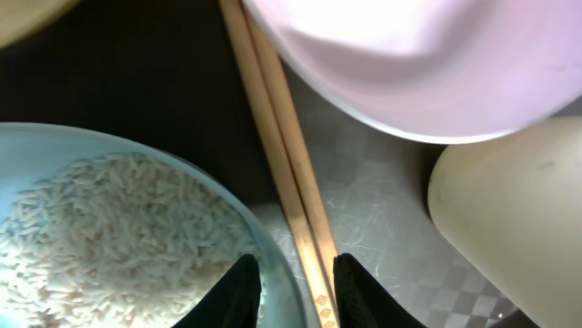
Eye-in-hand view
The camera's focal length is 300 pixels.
Tell me the distance from the camera to the spot at pixel column 126, row 49. Report lengths in inches. 4
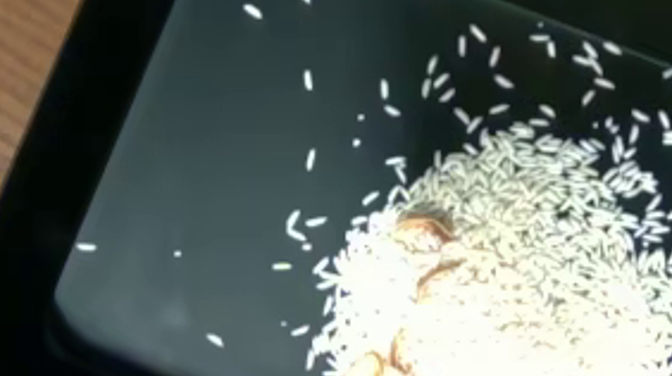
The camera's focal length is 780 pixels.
Tell me the distance from the camera to the spot at pixel column 427, row 301. Report lengths in inches. 10
